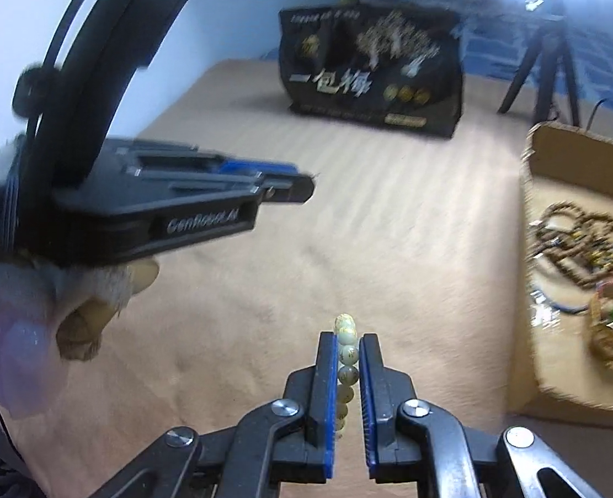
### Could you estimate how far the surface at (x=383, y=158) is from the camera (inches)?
13.8in

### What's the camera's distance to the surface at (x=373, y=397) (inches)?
3.1in

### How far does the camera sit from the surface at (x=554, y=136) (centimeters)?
25.0cm

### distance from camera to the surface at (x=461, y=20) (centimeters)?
26.7cm

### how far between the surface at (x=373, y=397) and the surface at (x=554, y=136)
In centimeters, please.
31.5cm

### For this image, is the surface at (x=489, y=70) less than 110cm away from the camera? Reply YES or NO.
YES

